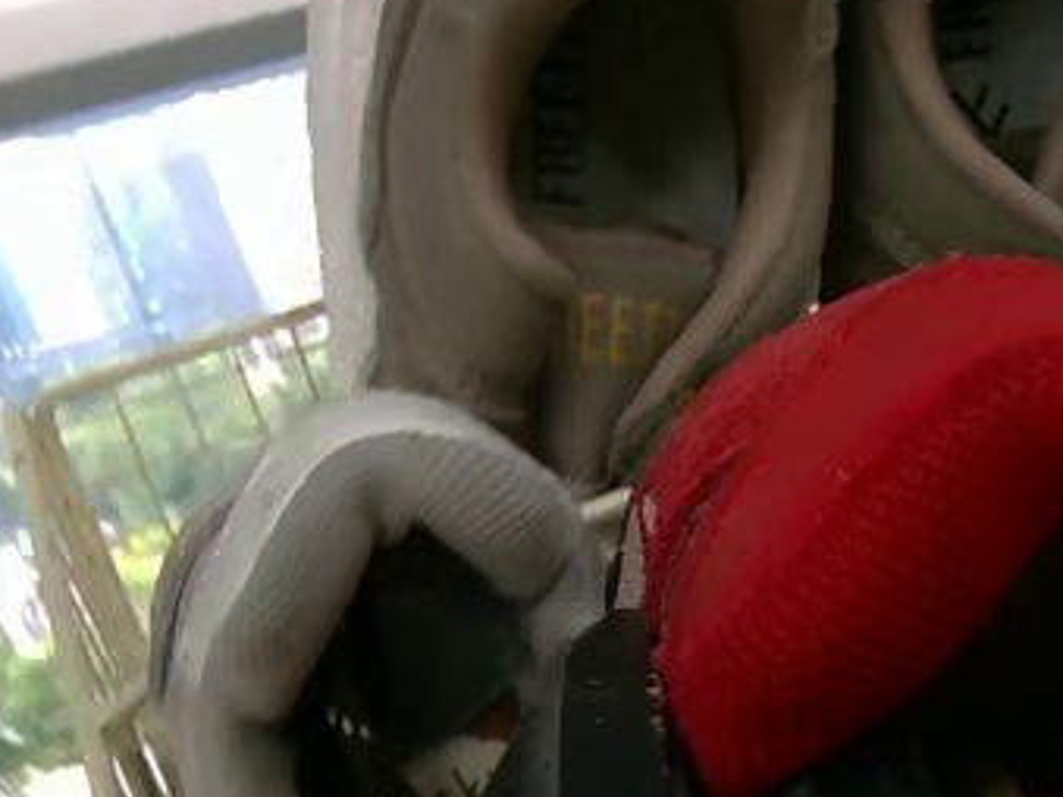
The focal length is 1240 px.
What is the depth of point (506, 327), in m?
0.17
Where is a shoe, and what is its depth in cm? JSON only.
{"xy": [575, 133], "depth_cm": 17.8}
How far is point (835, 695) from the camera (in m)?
0.07
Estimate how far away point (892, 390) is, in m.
0.07
